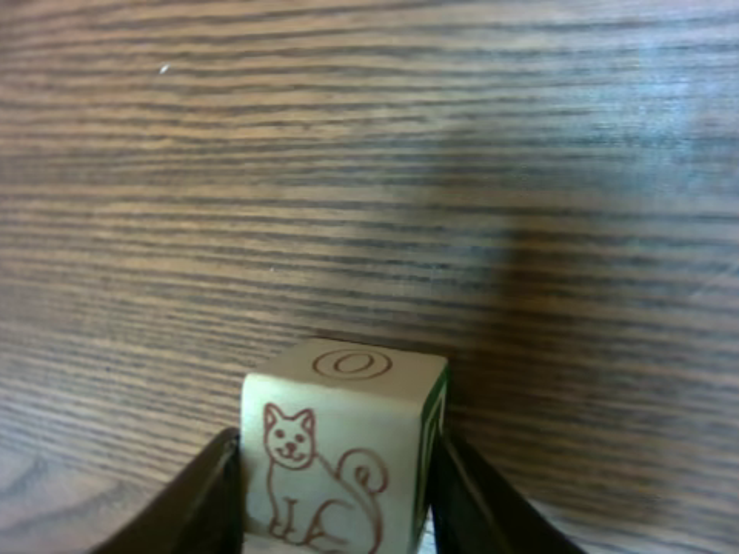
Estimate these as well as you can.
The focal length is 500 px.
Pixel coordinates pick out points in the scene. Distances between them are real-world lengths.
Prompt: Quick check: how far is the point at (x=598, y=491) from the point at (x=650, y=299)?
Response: 3.8 centimeters

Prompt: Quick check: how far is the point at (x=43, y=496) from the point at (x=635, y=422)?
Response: 16.0 centimeters

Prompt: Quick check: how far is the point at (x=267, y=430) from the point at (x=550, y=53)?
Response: 8.2 centimeters

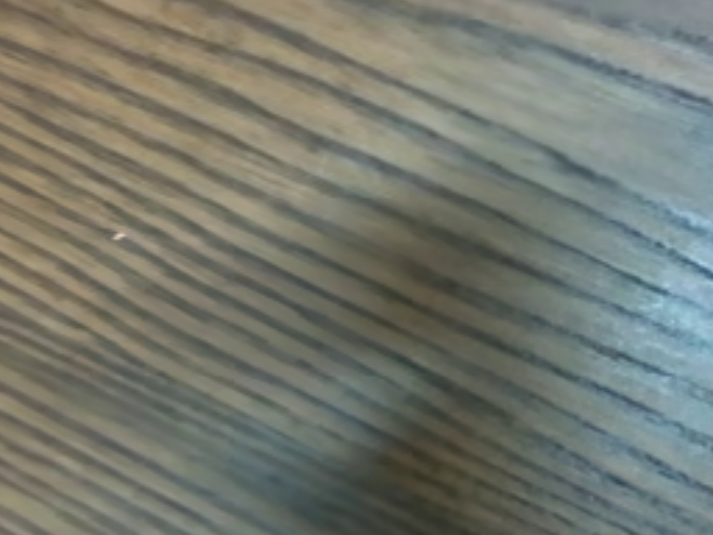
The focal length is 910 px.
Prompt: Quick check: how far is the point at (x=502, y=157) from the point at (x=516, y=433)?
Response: 3.9 centimeters

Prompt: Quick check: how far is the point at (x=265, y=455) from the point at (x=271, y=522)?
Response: 1.0 centimeters

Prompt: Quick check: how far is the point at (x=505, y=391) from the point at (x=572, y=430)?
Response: 1.0 centimeters

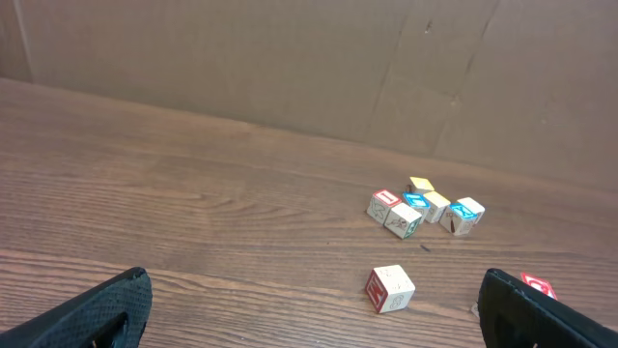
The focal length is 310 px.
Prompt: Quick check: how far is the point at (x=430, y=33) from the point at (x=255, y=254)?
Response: 46.7 centimeters

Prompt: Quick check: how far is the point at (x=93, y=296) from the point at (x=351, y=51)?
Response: 55.0 centimeters

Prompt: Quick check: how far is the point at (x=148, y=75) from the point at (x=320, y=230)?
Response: 44.3 centimeters

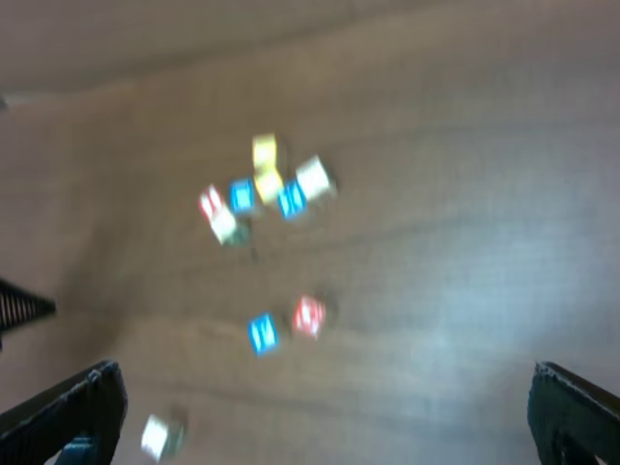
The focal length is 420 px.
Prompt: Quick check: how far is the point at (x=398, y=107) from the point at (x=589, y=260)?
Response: 24.0 centimeters

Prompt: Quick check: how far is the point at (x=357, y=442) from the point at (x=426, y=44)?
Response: 42.3 centimeters

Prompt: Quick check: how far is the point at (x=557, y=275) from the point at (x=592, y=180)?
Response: 9.1 centimeters

